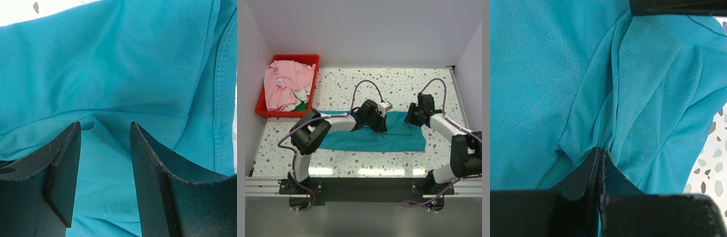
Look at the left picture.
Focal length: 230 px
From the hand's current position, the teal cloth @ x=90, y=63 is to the left.
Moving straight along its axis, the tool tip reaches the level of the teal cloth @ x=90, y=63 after 5 centimetres.
